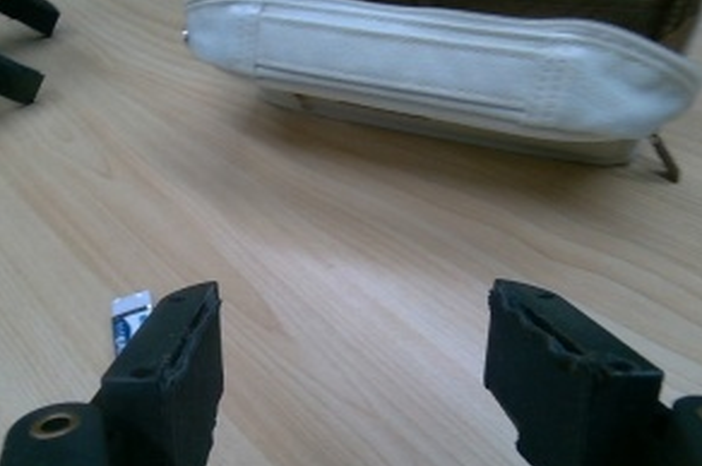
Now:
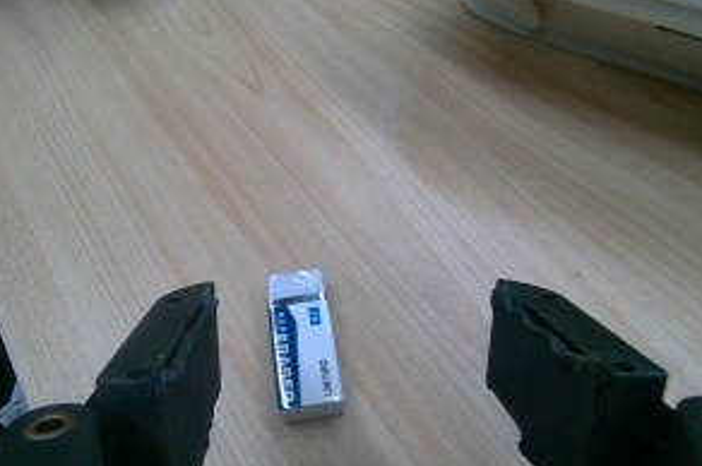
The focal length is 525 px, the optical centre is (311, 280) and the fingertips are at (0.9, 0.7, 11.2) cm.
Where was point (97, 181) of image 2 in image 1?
out of view
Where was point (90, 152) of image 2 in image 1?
out of view
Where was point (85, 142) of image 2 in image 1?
out of view
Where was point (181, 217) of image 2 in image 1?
[53, 275]
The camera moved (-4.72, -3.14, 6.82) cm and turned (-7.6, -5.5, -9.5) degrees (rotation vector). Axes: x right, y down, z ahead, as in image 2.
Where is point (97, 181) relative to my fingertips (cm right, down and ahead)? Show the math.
Match in image 1: out of view, so can't triangulate
Estimated depth ≈ 19.5 cm
Right of the camera = (x − centre x) × depth / focal length = (97 − 311) × 19.5 / 525 = -7.9 cm
Down from the camera = (y − centre y) × depth / focal length = (181 − 280) × 19.5 / 525 = -3.7 cm
From the fingertips = (right, down, depth) − fingertips = (-7.9, -3.7, 19.5) − (0.9, 0.7, 11.2) = (-8.8, -4.4, 8.3) cm
Between the fingers? no
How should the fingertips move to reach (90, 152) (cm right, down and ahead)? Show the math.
Match in image 1: out of view, so can't triangulate
Estimated depth ≈ 20.3 cm
Right of the camera = (x − centre x) × depth / focal length = (90 − 311) × 20.3 / 525 = -8.5 cm
Down from the camera = (y − centre y) × depth / focal length = (152 − 280) × 20.3 / 525 = -4.9 cm
From the fingertips = (right, down, depth) − fingertips = (-8.5, -4.9, 20.3) − (0.9, 0.7, 11.2) = (-9.4, -5.6, 9.1) cm
Between the fingers? no
